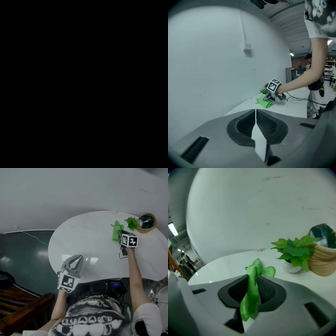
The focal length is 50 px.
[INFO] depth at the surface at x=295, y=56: 3744 mm
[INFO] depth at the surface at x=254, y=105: 439 mm
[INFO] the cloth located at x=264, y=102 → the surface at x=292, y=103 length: 245 mm
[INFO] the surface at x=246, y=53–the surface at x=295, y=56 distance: 6210 mm
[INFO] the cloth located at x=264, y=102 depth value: 403 mm
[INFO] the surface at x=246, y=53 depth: 502 mm
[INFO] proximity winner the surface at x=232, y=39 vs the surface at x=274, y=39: the surface at x=232, y=39
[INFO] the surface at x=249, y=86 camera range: 563 mm
